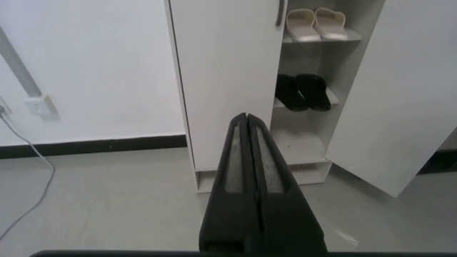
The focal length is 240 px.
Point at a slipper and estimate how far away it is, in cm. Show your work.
Position in the image: (330, 18)
Edge pixels: (315, 22), (343, 25)
Size in pixels = sqrt((343 - 315)^2 + (25 - 22)^2) = 28 px
Actual size ≈ 6.7 cm
Depth = focal length * actual size / size in pixels = 240 * 6.7 / 28 = 57.4 cm
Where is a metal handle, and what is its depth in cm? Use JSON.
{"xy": [280, 18], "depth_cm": 45.4}
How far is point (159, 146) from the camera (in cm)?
94.7
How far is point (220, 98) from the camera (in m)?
0.56
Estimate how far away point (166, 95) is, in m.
0.81
